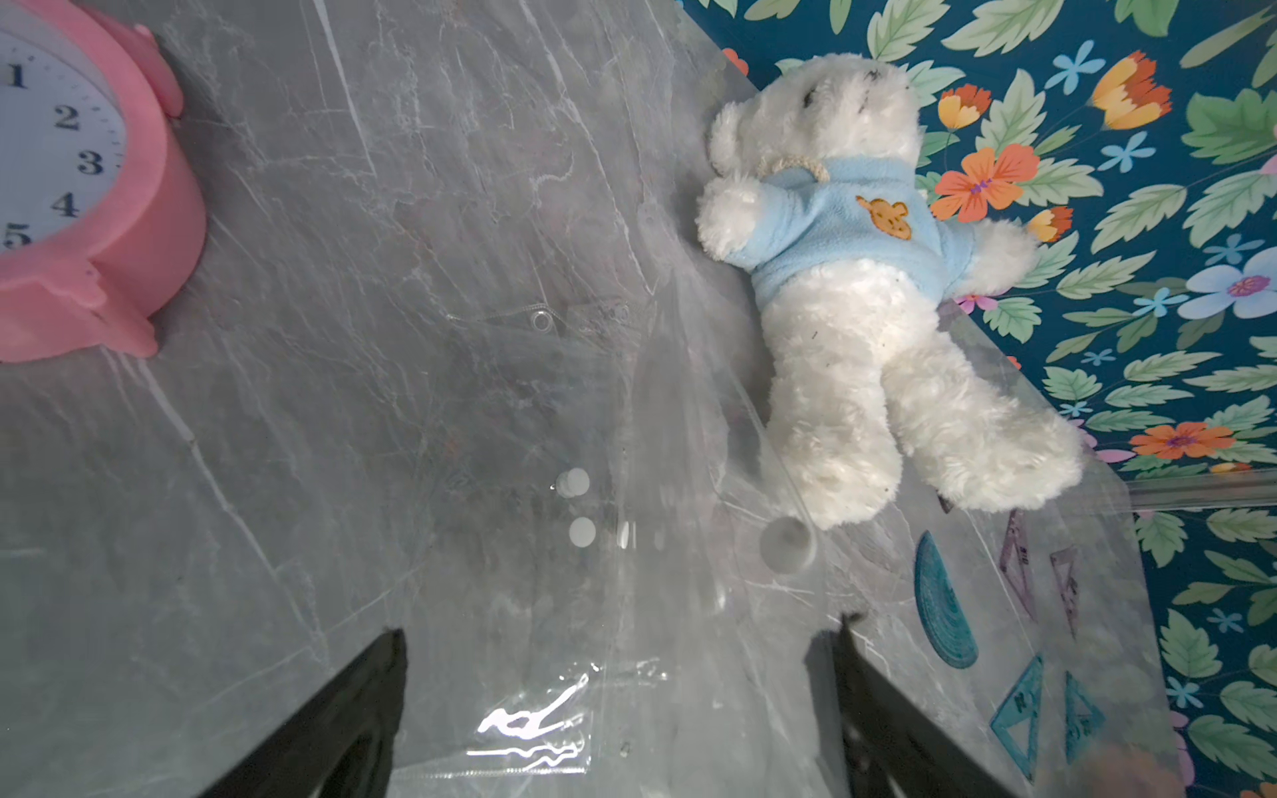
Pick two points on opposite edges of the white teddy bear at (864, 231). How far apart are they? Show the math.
Physical size ≈ 28.3 cm
Edges: (806, 62), (960, 506)
Size in pixels = sqrt((960 - 806)^2 + (506 - 62)^2) = 470 px
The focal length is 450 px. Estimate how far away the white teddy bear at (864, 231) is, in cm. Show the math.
Depth = focal length * physical size / size in pixels = 450 * 28.3 / 470 = 27.1 cm
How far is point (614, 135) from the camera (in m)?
0.301
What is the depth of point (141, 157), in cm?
14.0
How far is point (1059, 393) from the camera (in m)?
0.600
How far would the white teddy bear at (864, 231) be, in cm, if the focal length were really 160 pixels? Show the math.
Depth = focal length * physical size / size in pixels = 160 * 28.3 / 470 = 9.6 cm
